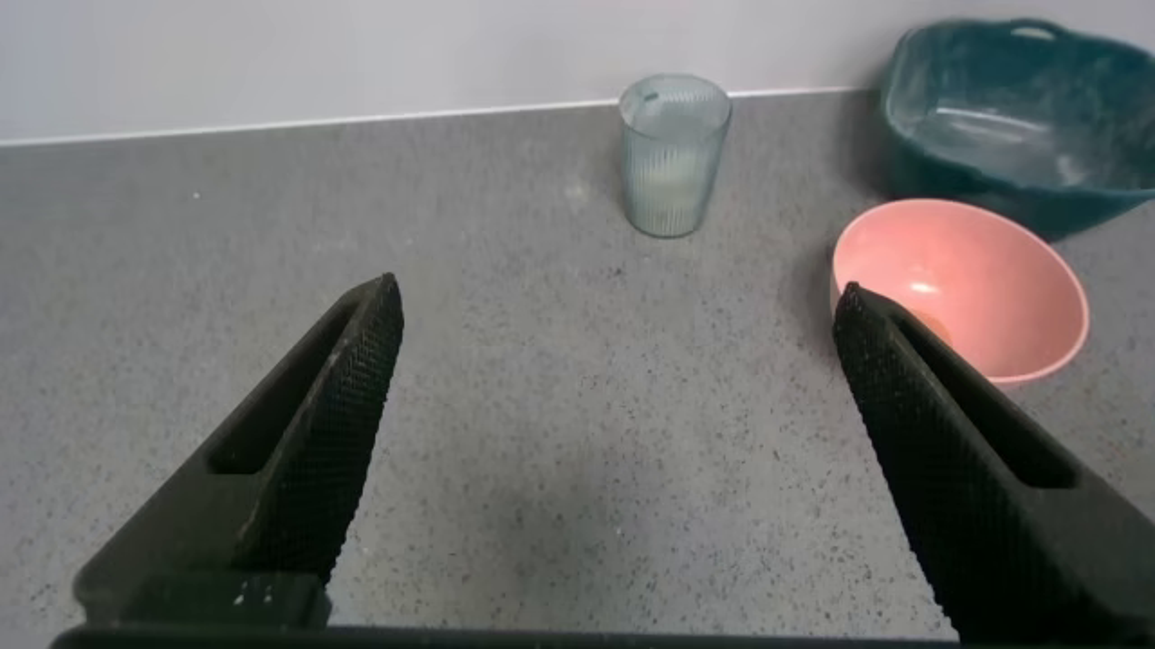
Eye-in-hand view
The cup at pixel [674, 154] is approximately 0.072 metres in width.
